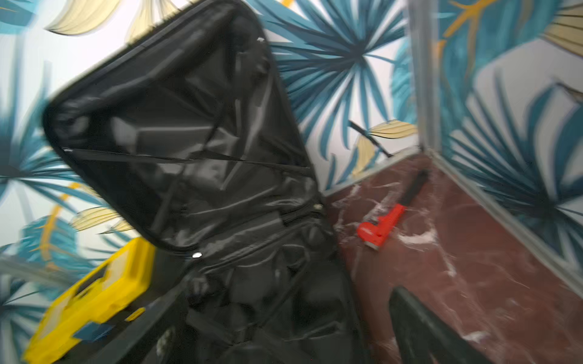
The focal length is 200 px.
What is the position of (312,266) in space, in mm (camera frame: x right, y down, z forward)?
(59, 185, 471)

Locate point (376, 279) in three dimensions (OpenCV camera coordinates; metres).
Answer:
(0.176, 0.184, 0.402)

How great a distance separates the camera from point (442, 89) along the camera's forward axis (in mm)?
424

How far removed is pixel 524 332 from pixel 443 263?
11.3 centimetres

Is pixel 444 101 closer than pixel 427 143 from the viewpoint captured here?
Yes

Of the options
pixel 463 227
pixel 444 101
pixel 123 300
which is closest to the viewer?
pixel 463 227

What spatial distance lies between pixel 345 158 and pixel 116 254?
0.718m

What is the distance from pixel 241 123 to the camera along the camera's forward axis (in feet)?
1.390

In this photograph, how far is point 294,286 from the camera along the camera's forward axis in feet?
1.452

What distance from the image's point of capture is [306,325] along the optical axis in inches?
15.40

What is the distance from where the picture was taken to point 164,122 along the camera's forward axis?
42.7 cm

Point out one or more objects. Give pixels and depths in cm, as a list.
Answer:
- yellow-lidded toolbox (94,300): 50.5 cm
- red wrench (382,227): 44.3 cm

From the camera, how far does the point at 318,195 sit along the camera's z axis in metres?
0.440

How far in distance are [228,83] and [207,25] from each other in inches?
3.58

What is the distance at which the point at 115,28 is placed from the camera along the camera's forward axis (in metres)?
0.354

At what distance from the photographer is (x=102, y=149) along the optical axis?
41.4 centimetres

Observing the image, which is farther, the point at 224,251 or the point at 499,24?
the point at 224,251

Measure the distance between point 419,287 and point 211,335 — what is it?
398mm
